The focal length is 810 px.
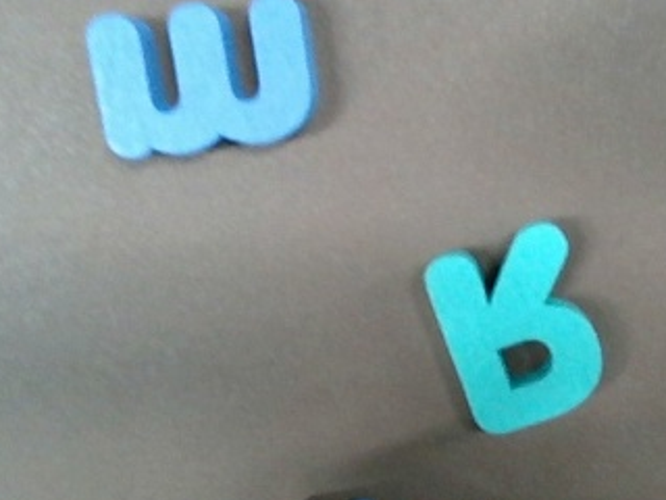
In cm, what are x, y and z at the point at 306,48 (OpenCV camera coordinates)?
(-0.4, -3.3, 13.6)

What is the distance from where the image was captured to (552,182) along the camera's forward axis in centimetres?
13.9

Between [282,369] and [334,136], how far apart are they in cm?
4.4

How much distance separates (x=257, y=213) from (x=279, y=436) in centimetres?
4.2

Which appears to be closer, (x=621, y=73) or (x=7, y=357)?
(x=621, y=73)

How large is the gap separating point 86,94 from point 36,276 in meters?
0.035

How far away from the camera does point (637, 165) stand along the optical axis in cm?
13.6

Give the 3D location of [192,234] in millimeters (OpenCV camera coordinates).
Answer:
(-25, -3, 151)

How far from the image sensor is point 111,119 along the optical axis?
14.3 cm

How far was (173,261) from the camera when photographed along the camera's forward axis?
6.02 inches

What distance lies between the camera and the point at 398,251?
0.146 m

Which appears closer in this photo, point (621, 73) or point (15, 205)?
point (621, 73)

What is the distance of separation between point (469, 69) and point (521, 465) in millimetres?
73

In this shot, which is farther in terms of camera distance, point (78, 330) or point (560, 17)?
point (78, 330)

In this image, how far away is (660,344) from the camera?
0.460 feet

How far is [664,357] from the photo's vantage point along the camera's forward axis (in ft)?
0.460

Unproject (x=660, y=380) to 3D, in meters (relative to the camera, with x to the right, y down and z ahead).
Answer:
(0.060, 0.024, 0.141)

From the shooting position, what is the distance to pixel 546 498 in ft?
0.487

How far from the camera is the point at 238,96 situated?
139 mm
